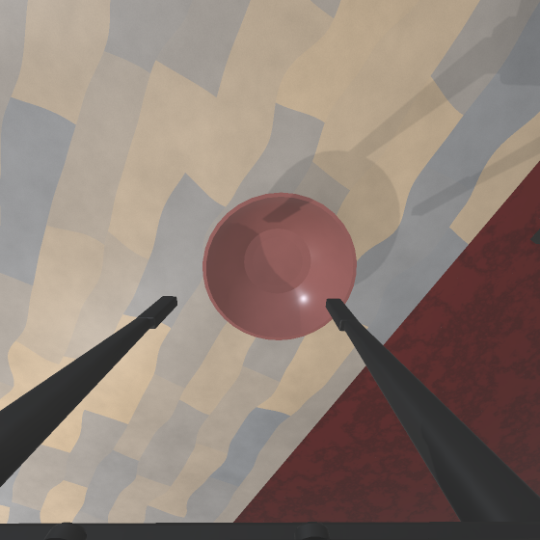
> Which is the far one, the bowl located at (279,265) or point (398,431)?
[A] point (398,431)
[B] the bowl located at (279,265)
A
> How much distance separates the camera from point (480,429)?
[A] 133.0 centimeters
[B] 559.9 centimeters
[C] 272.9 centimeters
A
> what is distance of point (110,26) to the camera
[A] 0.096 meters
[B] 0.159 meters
B
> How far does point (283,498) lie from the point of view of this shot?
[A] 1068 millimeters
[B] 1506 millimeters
B
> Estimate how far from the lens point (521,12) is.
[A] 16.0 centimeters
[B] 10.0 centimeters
A
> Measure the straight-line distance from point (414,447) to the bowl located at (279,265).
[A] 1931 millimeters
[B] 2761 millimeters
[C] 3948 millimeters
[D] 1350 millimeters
A
